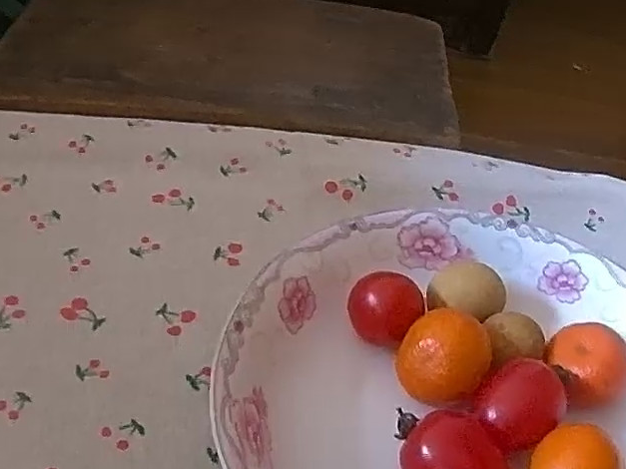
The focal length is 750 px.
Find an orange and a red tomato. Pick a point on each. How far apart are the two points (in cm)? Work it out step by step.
Orange: pixel (441, 360), depth ≈ 24.8 cm
Red tomato: pixel (453, 459), depth ≈ 22.9 cm
Gap across the image ≈ 3.0 cm
Depth gap = 24.8 - 22.9 = 1.9 cm
Total distance = sqrt(gap across the image^2 + depth gap^2) = sqrt(3.0^2 + 1.9^2) = 3.6 cm
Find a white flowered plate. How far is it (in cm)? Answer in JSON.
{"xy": [304, 401], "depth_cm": 25.4}
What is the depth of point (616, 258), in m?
0.354
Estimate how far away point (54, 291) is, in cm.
27.8
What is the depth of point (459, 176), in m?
0.364
